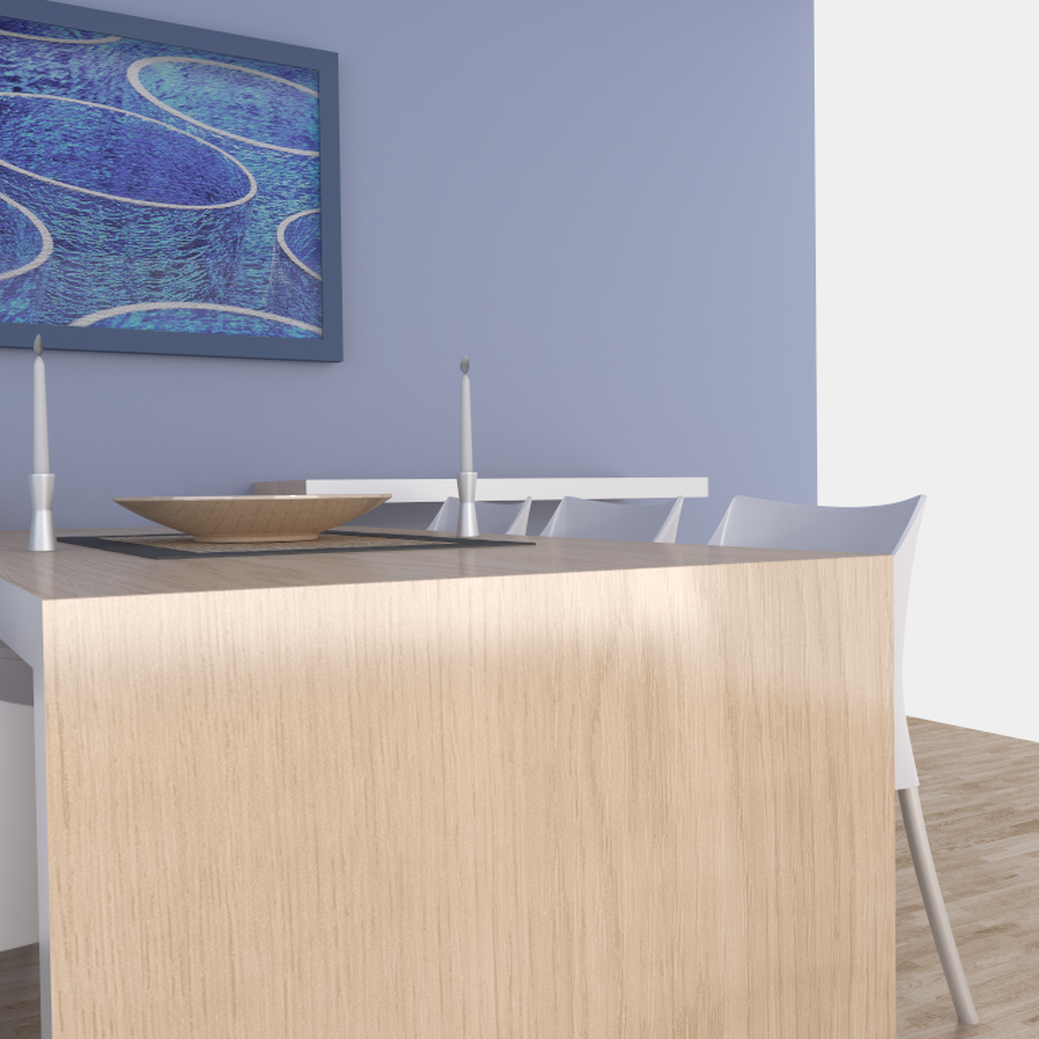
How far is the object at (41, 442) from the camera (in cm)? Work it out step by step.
Endpoints: (41, 336), (41, 551)
True span ≈ 34.4 cm
Span in pixels = 551 - 336 = 215 px
Focal length ≈ 1200 px
Distance from the camera = focal length × true span / span in pixels = 1200 × 34.4 / 215 = 192.0 cm
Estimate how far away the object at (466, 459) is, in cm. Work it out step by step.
Endpoints: (467, 358), (467, 538)
True span ≈ 34.3 cm
Span in pixels = 538 - 358 = 180 px
Distance from the camera = focal length × true span / span in pixels = 1200 × 34.3 / 180 = 228.7 cm
